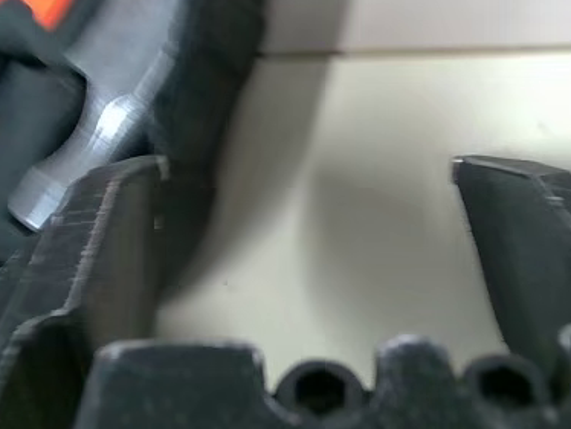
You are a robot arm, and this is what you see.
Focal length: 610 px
I'd like the distance from the camera to the spot at pixel column 519, row 46.
a: 6.7 cm
b: 12.2 cm
b
At what distance from the camera does the spot at pixel column 400, row 234 appear?
a: 6.5 cm
b: 2.0 cm
c: 11.9 cm
d: 3.6 cm
c
Give me the range from the camera to the spot at pixel column 274, row 287.
a: 9.1 cm
b: 26.6 cm
c: 18.6 cm
d: 13.0 cm
d
